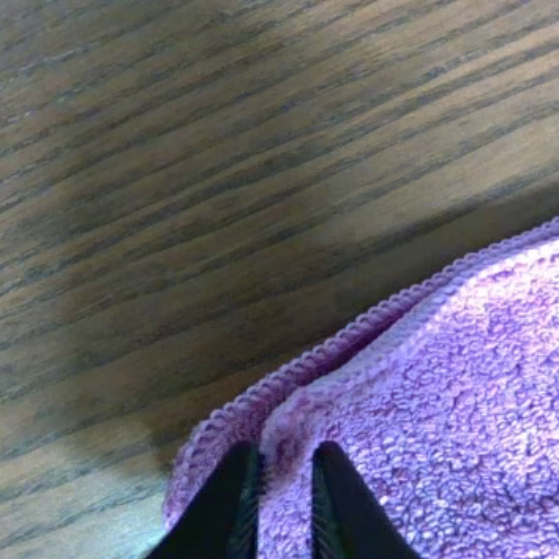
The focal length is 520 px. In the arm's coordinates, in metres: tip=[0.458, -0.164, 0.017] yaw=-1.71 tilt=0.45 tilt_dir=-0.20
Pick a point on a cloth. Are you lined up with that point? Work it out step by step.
Cloth: pixel (529, 362)
Spot straight below the gripper: (274, 447)
Error right in the picture ~ 0.056 m
Error up in the picture ~ 0.017 m
Picture right, in the arm's axes = (cos(yaw), sin(yaw)) = (cos(-1.71), sin(-1.71)) = (-0.139, -0.990)
Picture up, in the arm's axes = (-sin(yaw), cos(yaw)) = (0.990, -0.139)
Move = error right * picture right + error up * picture up = 0.056 * (-0.139, -0.990) + 0.017 * (0.990, -0.139) = (0.009, -0.058) m
New position = tip + move = (0.458, -0.164) + (0.009, -0.058) = (0.467, -0.222) m
Length of the move = sqrt(0.009**2 + (-0.058)**2) = 0.059 m
Lined up (within 0.02 m)? 0.059 >= 0.02, so no
